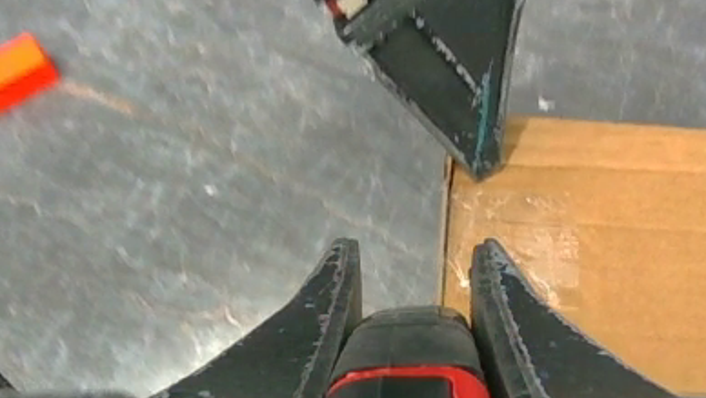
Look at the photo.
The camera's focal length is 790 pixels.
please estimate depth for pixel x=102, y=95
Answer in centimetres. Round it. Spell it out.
fifty-five centimetres
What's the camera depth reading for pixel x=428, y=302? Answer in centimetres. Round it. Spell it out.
forty-eight centimetres
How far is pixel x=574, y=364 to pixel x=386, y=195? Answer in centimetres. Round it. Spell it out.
forty-two centimetres
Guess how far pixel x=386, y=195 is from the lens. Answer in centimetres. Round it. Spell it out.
fifty-one centimetres
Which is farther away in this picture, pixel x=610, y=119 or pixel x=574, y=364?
pixel x=610, y=119
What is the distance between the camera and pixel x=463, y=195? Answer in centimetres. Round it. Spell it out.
thirty-one centimetres
